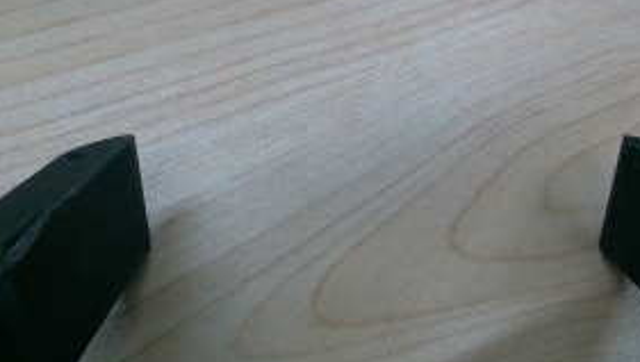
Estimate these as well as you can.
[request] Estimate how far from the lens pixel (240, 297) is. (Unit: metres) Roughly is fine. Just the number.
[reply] 0.09
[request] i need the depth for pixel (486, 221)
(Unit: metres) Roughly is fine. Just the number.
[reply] 0.09
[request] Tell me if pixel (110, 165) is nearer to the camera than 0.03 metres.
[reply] nope
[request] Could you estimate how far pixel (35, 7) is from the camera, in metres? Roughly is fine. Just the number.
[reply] 0.12
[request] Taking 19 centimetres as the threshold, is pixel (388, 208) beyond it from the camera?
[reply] nope
